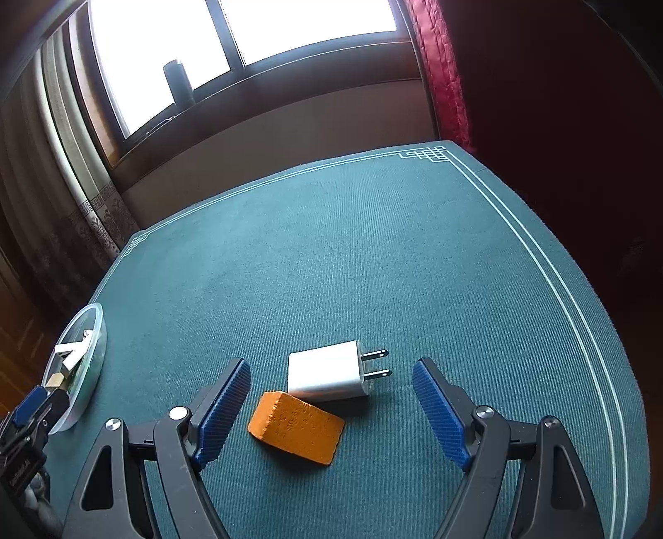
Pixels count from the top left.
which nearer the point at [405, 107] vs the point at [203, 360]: The point at [203, 360].
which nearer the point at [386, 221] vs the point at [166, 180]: The point at [386, 221].
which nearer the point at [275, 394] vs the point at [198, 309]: The point at [275, 394].
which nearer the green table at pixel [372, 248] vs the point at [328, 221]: The green table at pixel [372, 248].
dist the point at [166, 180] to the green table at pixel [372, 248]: 76.8 cm.
